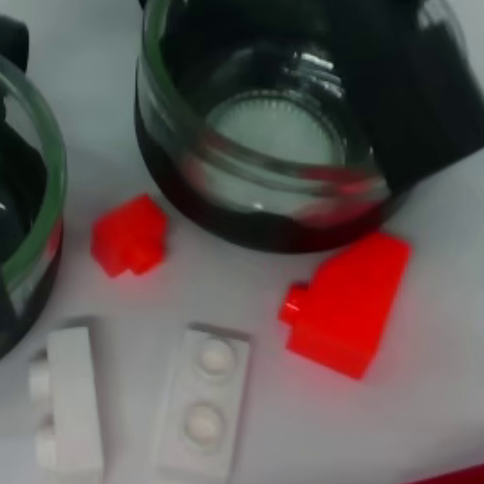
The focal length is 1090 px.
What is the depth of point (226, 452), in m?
0.237
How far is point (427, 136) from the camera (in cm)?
19.3
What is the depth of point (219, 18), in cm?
27.6
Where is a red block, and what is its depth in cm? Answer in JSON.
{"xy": [338, 315], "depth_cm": 24.5}
